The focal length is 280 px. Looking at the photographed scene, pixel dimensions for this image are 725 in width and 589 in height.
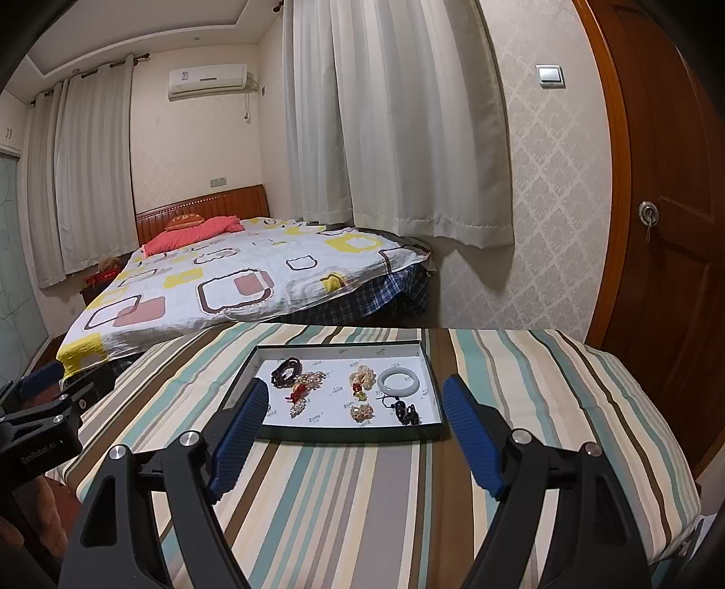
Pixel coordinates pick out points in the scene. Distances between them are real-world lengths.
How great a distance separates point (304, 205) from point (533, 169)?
1373 mm

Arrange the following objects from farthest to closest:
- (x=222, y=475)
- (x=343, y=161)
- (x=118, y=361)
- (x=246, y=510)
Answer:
(x=343, y=161)
(x=118, y=361)
(x=246, y=510)
(x=222, y=475)

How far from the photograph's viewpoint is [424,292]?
121.9 cm

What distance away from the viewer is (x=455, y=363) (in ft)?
1.598

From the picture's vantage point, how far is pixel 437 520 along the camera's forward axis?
23.3 cm

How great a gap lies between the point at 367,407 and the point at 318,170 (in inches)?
54.13

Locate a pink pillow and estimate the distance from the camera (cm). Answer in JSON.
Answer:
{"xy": [190, 233], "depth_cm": 193.5}

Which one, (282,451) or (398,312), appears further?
(398,312)

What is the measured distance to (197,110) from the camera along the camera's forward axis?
1.903 m

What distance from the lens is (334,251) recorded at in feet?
3.687

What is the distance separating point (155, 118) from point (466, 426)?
124.57 inches

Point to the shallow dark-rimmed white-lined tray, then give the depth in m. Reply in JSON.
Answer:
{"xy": [410, 348], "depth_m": 0.520}

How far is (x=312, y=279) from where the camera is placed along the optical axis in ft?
3.132

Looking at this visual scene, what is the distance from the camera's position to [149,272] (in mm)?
1218

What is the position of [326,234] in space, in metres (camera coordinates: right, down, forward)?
(-0.143, -0.401, 1.423)

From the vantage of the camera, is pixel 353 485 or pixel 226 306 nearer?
pixel 353 485

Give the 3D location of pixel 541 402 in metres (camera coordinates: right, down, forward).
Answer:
(0.310, 0.151, 0.363)

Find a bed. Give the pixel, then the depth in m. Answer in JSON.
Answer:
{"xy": [236, 281], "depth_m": 0.907}

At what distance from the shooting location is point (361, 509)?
0.259 m

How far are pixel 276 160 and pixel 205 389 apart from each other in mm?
2425

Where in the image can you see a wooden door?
(671, 226)
